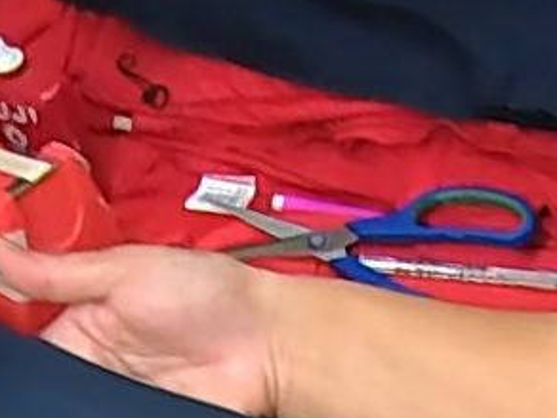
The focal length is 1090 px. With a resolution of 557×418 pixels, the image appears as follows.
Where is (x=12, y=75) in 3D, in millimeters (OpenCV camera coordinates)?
(-133, -67, 556)

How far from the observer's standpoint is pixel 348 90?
58.6 cm

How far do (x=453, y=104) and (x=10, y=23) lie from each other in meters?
0.288

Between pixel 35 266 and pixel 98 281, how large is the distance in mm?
25

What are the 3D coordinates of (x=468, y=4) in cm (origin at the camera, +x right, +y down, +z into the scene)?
(9.7, -10.5, 55.4)

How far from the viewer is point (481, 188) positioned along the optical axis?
55.7 centimetres

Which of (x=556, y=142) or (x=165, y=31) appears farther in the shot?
(x=165, y=31)

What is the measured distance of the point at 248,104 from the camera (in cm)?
63.2

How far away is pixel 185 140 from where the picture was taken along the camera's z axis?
0.651 m

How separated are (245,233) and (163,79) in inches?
5.21

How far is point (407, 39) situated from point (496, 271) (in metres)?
0.127

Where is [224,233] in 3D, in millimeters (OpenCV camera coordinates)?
(-29, 13, 596)

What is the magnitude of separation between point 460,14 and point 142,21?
19.8 cm

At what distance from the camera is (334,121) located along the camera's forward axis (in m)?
0.599

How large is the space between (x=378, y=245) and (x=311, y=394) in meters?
0.165

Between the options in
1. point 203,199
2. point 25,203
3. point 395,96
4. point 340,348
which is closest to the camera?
point 340,348

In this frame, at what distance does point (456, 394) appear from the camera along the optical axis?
1.260 ft

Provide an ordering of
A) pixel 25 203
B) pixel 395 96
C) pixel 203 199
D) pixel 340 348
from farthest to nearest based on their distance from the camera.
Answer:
pixel 203 199 > pixel 395 96 > pixel 25 203 > pixel 340 348

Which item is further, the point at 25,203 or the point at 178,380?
the point at 25,203

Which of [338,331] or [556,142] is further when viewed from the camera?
[556,142]

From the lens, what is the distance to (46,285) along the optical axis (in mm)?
417

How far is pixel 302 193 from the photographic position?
61.4 centimetres

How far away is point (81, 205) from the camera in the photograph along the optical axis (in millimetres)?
531
